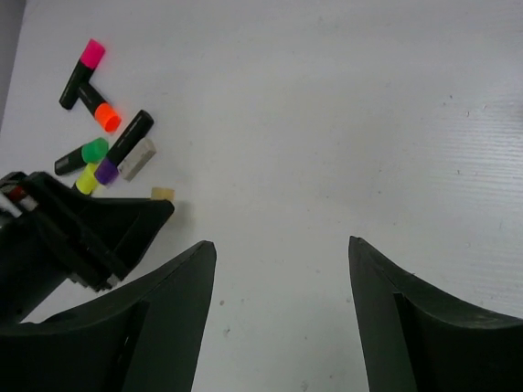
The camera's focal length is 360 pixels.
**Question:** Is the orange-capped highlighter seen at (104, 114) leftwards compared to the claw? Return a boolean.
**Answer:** True

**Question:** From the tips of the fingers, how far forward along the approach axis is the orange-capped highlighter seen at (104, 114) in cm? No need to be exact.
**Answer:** 29

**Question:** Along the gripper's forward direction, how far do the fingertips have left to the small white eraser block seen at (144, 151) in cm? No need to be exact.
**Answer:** 23

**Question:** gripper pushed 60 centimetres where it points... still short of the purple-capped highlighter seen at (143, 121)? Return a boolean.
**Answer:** False

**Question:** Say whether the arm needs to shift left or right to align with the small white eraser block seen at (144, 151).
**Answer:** left

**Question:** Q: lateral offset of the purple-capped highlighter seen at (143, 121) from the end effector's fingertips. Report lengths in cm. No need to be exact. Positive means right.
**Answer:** -17

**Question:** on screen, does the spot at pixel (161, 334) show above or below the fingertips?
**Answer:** Below

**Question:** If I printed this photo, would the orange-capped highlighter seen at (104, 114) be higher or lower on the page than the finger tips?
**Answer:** Higher

